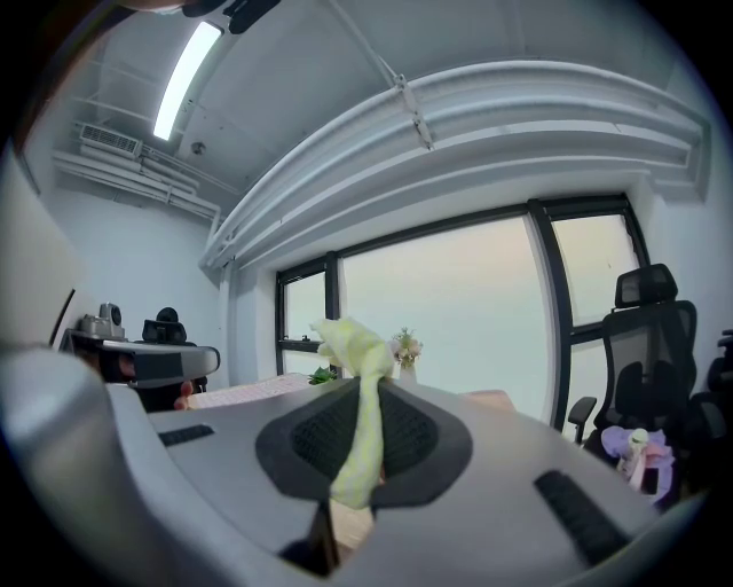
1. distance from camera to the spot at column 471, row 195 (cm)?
87.4 cm.
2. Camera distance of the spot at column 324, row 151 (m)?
0.763 m.
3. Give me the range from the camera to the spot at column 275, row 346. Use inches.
76.1 in.
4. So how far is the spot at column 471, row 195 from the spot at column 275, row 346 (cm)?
243.2 cm.
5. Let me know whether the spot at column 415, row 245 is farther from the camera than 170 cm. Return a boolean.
False
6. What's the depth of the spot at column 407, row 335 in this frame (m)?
0.675 m.
